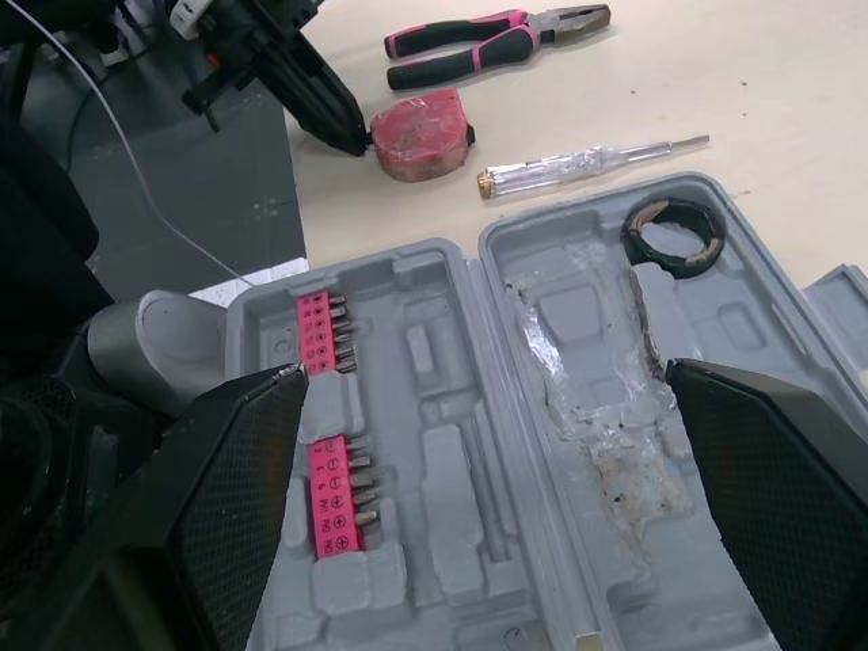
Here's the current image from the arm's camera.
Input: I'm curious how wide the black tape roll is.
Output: I'd put it at 44 millimetres.
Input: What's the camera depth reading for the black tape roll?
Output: Roughly 257 millimetres from the viewpoint.
